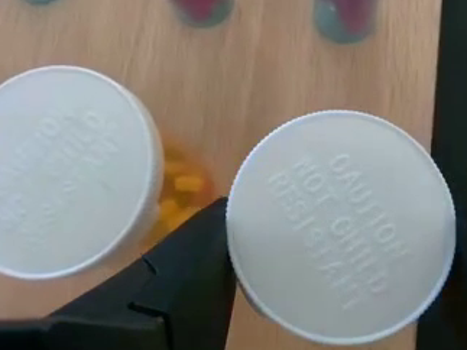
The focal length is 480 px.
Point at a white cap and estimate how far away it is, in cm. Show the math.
Location: (340, 208)
Edge pixels: (341, 112), (341, 343)
Apparent span = 343 − 112 = 231 px
Real span ≈ 4.3 cm
Distance = focal length × real span / apparent span = 480 × 4.3 / 231 = 8.9 cm
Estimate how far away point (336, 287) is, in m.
0.086
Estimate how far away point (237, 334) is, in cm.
15.9
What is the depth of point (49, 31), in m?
0.184
